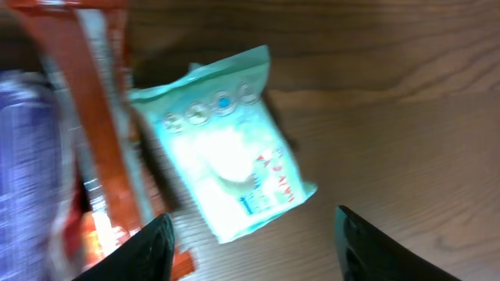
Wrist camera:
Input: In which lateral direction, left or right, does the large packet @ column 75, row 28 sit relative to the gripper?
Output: left
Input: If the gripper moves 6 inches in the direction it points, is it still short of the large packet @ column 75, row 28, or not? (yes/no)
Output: No
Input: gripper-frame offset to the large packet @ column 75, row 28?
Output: Left 3.3 inches, up 2.7 inches, forward 2.4 inches
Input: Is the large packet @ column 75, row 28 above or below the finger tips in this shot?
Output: Above
